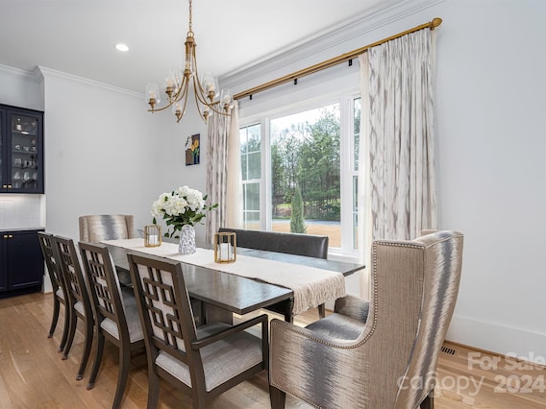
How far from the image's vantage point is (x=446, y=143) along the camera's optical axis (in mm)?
2583

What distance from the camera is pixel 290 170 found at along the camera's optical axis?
385cm

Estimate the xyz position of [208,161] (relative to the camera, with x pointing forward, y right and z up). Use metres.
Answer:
(4.47, -0.99, 0.65)

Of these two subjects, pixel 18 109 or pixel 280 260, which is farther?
pixel 18 109

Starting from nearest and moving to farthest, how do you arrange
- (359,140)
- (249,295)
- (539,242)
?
(249,295) < (539,242) < (359,140)

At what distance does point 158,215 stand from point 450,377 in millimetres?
2405

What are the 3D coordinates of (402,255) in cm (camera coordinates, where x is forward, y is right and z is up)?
(102, 43, -17)

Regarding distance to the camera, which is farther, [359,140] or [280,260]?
[359,140]

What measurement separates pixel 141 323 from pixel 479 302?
8.26 feet

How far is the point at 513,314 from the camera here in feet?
7.58

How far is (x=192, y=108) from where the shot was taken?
490 centimetres

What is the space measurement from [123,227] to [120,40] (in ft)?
6.96

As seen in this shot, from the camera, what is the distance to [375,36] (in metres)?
2.96

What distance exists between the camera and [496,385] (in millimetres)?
1997

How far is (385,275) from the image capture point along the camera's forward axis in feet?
3.50

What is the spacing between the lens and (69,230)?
4.19 metres

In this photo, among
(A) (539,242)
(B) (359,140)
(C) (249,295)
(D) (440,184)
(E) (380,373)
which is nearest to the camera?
(E) (380,373)

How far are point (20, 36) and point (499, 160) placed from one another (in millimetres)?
4796

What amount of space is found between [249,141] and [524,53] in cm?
299

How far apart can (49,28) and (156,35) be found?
1.08m

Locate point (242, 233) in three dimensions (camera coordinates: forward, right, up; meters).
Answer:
(3.33, -0.34, -0.33)

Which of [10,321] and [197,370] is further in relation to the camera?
[10,321]

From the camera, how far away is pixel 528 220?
2261 mm
